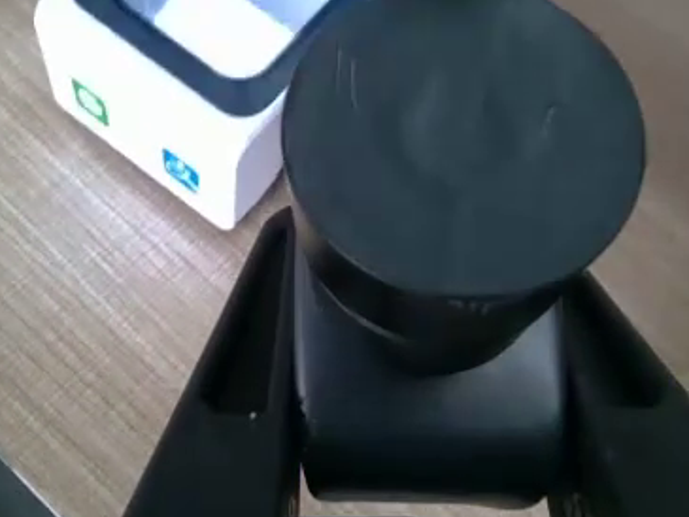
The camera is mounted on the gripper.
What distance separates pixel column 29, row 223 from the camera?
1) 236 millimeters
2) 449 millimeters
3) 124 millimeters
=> 1
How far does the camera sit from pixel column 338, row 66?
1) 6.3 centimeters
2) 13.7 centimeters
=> 1
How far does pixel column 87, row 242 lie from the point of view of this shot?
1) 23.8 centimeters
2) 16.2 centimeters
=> 1
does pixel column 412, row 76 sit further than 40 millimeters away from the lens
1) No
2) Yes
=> 2
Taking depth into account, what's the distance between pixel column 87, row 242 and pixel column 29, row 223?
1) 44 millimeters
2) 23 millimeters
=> 2
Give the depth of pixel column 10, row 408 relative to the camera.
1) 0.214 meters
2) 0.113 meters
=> 1
